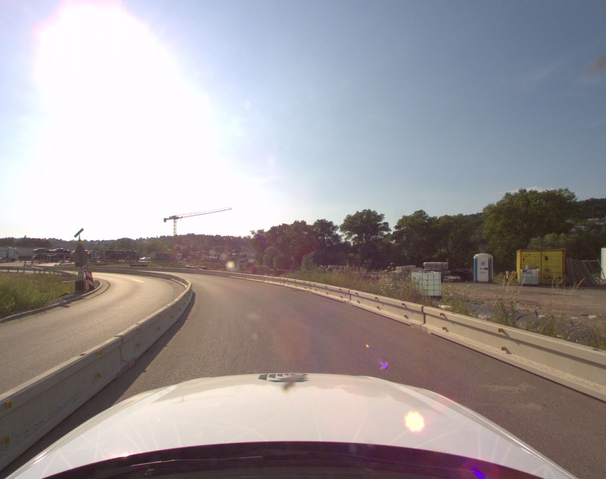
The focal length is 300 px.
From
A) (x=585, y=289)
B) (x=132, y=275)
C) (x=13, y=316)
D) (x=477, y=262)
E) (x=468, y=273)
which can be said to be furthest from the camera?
(x=132, y=275)

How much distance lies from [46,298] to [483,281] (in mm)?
27499

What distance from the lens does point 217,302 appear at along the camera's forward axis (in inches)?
443

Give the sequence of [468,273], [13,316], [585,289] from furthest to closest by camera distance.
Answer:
1. [468,273]
2. [585,289]
3. [13,316]

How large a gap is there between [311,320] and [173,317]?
11.7ft

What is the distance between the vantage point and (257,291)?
50.7 feet

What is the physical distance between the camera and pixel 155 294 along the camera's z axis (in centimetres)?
1475

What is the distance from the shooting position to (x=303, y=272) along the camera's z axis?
58.0 feet

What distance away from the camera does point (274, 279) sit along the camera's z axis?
64.8 feet

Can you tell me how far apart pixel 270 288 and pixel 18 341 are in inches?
474

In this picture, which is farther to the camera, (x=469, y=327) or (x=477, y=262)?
(x=477, y=262)

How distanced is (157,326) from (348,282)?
7540mm

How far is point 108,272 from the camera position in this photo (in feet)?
131

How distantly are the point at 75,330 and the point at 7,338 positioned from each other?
4.13 ft

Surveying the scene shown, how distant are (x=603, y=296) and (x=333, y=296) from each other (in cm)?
1481

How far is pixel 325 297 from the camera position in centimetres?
1219

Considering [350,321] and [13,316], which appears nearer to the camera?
[350,321]

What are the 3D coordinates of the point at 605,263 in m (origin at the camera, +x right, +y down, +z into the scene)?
(23.95, 1.99, 25.87)

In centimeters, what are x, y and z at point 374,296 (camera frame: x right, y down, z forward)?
(198, 158, 850)

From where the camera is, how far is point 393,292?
8.23m

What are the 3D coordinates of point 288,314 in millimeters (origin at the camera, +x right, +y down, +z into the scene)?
(-440, 2104, 8363)

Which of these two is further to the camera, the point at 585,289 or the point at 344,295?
the point at 585,289

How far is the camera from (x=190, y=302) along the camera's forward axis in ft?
37.0
